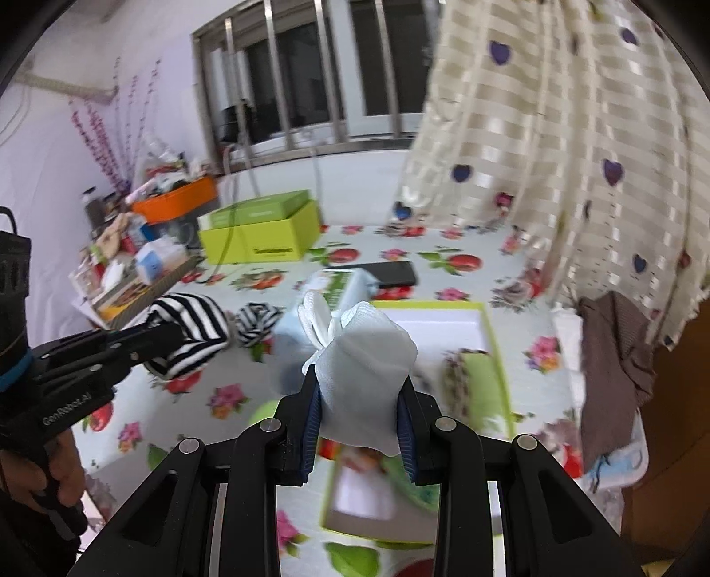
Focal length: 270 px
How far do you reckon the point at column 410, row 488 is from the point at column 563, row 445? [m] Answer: Just about 0.160 meters.
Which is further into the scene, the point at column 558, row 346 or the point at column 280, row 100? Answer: The point at column 280, row 100, by depth.
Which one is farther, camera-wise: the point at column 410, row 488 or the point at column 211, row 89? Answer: The point at column 211, row 89.
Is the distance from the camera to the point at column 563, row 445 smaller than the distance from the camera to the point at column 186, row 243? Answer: Yes.
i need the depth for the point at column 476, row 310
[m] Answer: Close to 0.339 meters.
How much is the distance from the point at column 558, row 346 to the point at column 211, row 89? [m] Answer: It comes to 1.051 meters.
